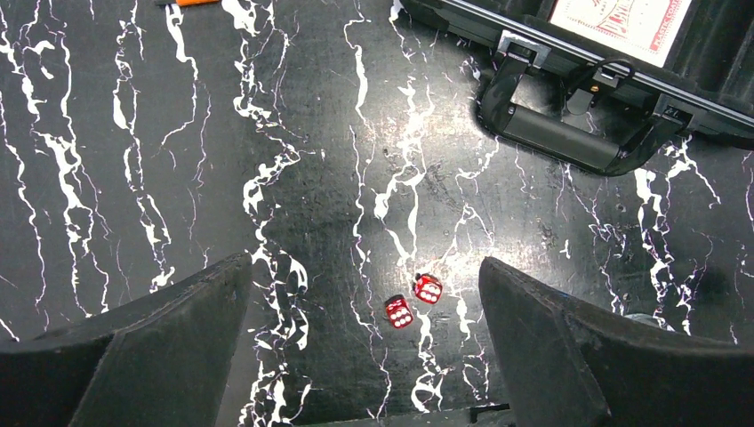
Prompt: How far does the dice at pixel <397, 304> sit from the gripper fingertips? Tell me briefly.
Response: Something like 17.9 cm.

Prompt: Does reaching the case at pixel <682, 98> mean moving the hand left or right? Tell me briefly.
Response: Going by the photo, right.

Prompt: remaining fingertip advance to the case at pixel <682, 98>? Tell me briefly.
Response: About 14.9 cm along the axis.

